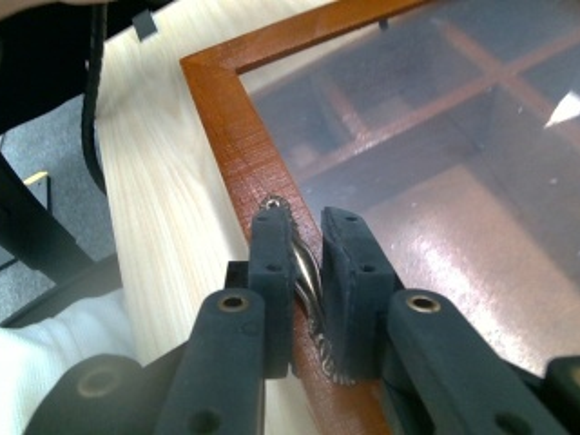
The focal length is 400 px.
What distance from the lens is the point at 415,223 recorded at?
7.78 inches

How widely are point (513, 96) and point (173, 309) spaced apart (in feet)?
0.745

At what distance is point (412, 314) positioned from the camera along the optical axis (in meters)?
0.069

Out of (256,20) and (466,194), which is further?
(256,20)

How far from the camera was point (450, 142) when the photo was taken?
218 mm

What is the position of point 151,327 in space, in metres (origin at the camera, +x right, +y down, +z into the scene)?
(-0.081, 0.064, 0.224)

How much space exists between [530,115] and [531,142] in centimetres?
1.8

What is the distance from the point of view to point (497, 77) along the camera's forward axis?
0.234 metres

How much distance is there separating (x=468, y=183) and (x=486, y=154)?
21 mm

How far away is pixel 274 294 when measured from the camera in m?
0.079

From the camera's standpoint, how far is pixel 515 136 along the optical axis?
0.212 meters

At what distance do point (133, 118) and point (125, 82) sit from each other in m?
0.055

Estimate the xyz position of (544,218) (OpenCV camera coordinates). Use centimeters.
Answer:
(11.8, 0.0, 18.8)

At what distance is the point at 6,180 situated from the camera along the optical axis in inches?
14.91

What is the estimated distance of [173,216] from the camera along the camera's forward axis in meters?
0.262

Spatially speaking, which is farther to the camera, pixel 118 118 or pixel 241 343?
pixel 118 118

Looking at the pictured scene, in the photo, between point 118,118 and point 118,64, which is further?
point 118,64
